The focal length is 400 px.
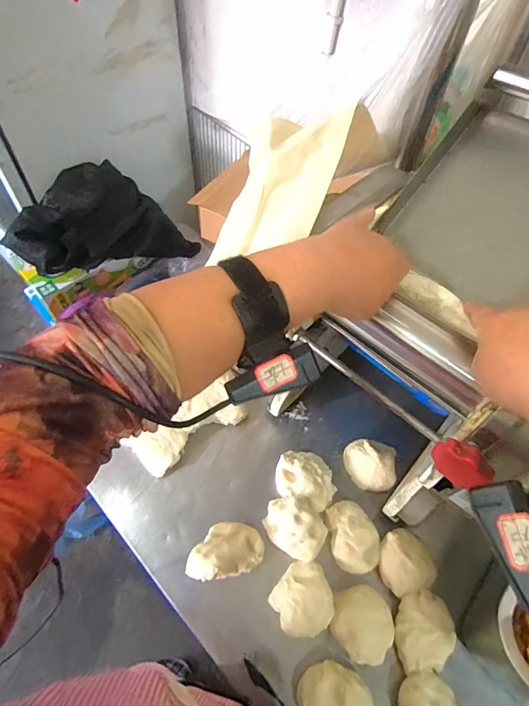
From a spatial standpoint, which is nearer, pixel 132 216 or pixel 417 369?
pixel 417 369

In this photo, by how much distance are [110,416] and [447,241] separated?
379 mm

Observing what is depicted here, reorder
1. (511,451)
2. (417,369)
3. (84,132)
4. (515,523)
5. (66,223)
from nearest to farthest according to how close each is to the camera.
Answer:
(515,523)
(511,451)
(417,369)
(66,223)
(84,132)

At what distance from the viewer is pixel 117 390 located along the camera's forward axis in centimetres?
24.1

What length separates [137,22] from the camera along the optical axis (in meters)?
0.931

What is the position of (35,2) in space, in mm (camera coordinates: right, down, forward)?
(-465, -710, 774)

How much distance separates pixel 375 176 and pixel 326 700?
583 mm

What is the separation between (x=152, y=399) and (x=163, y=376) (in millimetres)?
16

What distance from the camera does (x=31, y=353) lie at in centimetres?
24.2

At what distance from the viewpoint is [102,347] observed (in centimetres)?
23.9

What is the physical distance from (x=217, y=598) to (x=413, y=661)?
24.5 cm

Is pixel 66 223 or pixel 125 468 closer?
pixel 125 468

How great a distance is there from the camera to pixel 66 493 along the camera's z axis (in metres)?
0.227

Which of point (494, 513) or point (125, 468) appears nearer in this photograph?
point (494, 513)

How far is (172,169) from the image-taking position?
1.271m

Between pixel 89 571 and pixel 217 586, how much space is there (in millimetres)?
862

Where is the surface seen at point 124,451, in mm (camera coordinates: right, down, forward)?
(-217, 152, 635)

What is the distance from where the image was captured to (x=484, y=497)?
0.258m

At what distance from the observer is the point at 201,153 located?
1243 millimetres

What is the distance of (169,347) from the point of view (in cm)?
25.3

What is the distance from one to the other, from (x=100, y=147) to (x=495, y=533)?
46.81 inches

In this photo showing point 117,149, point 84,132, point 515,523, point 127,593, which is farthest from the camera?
point 127,593

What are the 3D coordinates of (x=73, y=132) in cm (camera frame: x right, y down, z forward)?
(-48.0, -55.5, 98.1)
